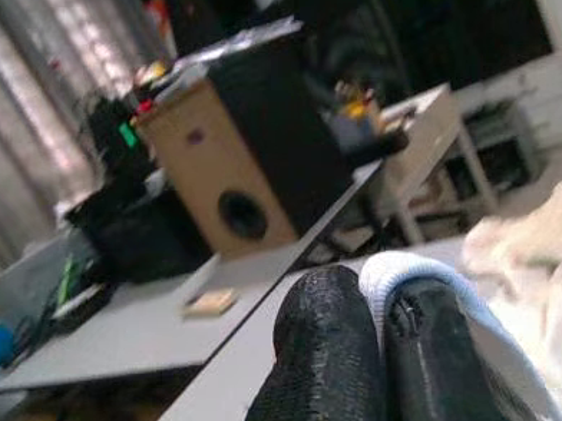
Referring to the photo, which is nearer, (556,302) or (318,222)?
(556,302)

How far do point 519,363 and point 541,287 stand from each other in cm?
41.3

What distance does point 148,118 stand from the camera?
1117 mm

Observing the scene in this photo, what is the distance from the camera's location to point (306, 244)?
1.03 metres

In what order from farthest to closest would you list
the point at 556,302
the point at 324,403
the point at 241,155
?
the point at 241,155 > the point at 556,302 > the point at 324,403

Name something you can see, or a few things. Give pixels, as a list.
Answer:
- white hem (489,352)

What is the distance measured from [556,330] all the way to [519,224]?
0.21 metres

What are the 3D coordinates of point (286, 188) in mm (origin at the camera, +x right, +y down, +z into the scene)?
(10, -39, 1076)

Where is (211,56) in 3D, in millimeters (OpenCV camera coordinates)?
(-117, -261, 1024)

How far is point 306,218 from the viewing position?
1098 millimetres

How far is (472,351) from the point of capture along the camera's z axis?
0.07 meters

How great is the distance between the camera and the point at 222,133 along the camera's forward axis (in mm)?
1048

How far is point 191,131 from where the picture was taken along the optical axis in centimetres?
108.5

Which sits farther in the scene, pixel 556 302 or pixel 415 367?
pixel 556 302

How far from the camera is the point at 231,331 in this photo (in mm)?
858

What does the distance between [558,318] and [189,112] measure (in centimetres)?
79.0

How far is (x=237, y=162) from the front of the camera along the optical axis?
1.06 m

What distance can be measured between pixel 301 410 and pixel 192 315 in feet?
3.10
